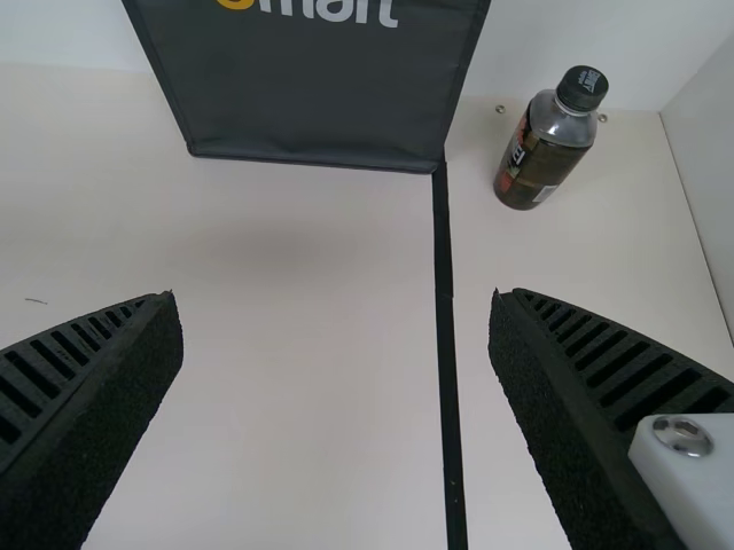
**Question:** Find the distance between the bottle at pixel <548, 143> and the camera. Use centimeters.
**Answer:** 43.1 cm

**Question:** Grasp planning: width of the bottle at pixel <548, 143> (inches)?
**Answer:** 2.8 in

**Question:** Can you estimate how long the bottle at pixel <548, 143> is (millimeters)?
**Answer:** 166 mm

